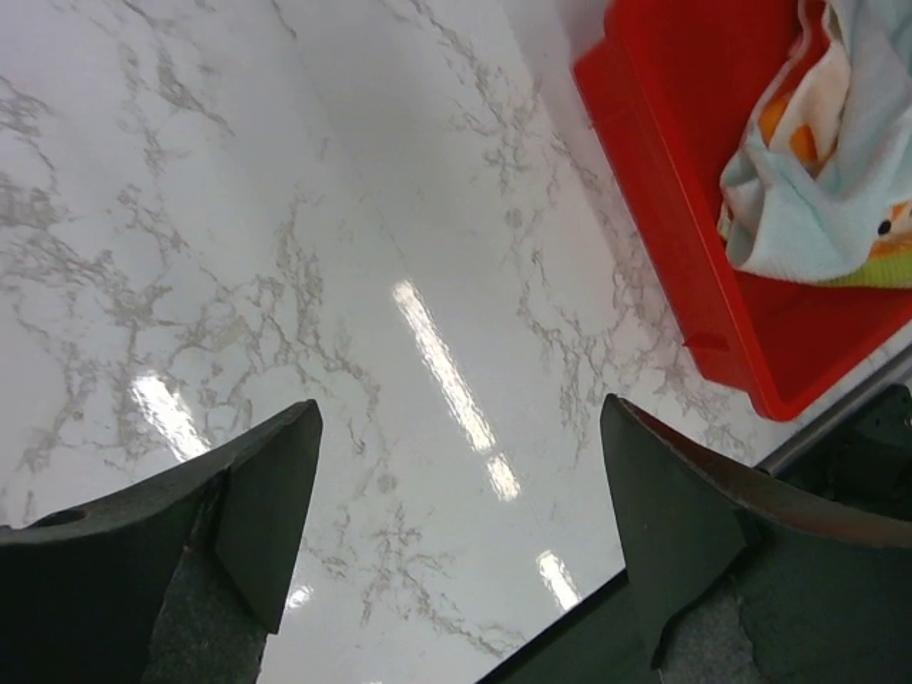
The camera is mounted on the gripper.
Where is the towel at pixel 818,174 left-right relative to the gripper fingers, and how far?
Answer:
Right by 27.0 centimeters
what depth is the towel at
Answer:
41.8 centimeters
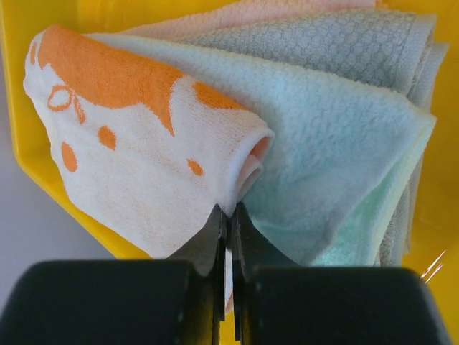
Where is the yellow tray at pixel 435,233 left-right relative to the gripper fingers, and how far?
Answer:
Right by 10.9 centimeters
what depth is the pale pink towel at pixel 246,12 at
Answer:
14.6 centimeters
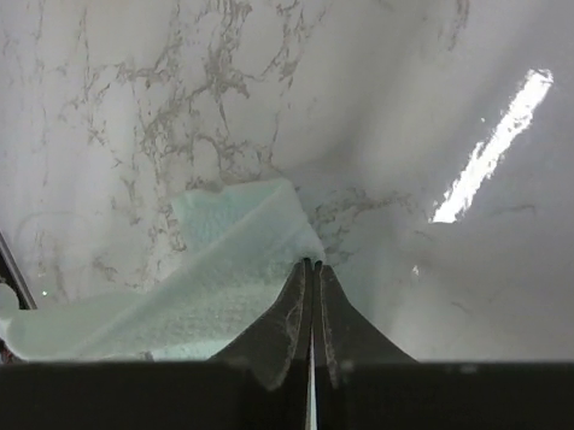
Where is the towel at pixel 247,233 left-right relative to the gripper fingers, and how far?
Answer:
Left by 2.4 centimeters
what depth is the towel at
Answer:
17.3 centimeters
